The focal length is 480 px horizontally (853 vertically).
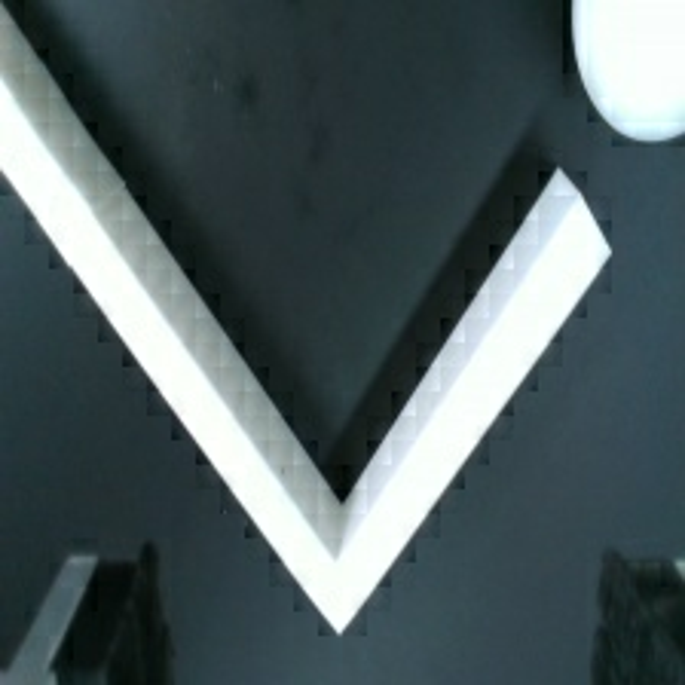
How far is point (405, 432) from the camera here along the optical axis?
24.4 centimetres

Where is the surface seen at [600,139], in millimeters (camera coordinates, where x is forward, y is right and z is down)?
(223, 116, -51)

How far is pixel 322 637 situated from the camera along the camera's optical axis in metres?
0.299

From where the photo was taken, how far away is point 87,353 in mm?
271

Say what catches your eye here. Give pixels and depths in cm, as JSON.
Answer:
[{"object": "bulb", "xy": [637, 62], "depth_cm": 16.7}]

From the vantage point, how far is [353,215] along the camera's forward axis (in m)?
0.240

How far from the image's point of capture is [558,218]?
8.09 inches

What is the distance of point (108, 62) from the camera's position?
23.5 centimetres

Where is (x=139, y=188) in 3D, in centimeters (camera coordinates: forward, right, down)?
(24.7, -10.6, -4.3)

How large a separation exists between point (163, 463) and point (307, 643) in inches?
4.22

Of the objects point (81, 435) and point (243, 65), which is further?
point (81, 435)

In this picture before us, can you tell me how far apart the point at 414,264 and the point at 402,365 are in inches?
1.26

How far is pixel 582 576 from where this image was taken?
10.78 inches

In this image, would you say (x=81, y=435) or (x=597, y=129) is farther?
(x=81, y=435)

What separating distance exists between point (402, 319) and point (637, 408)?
123 mm

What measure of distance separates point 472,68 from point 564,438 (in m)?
0.120

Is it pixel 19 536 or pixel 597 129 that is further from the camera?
pixel 19 536

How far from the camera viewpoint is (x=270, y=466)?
24.2 centimetres
